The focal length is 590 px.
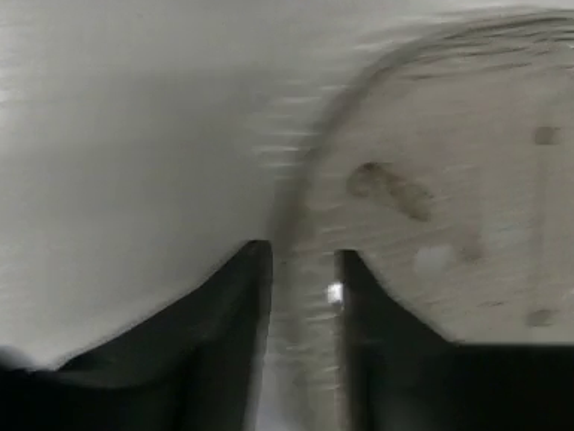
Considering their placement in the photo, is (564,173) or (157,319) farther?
(564,173)

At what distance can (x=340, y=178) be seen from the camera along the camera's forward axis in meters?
0.162

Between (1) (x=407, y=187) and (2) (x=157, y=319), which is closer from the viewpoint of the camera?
(2) (x=157, y=319)

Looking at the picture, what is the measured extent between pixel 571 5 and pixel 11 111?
16.0cm

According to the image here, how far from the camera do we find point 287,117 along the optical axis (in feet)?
0.497

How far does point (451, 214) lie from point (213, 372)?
0.354 feet

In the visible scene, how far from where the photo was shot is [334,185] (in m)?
0.162

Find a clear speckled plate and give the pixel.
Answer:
(503,187)

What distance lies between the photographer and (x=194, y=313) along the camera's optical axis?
0.098 m

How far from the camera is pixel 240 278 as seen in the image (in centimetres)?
11.8

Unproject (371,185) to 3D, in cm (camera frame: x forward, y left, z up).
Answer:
(16.6, -2.4, 0.9)

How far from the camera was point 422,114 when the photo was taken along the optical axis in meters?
0.165

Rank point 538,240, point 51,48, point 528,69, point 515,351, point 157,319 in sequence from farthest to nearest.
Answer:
1. point 538,240
2. point 528,69
3. point 51,48
4. point 157,319
5. point 515,351

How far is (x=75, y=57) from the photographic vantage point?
0.130 meters

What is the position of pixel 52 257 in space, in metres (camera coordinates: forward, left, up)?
(0.141, 0.055, -0.010)

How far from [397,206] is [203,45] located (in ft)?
0.236

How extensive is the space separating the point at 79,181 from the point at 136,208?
15mm

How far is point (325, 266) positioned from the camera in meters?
0.168
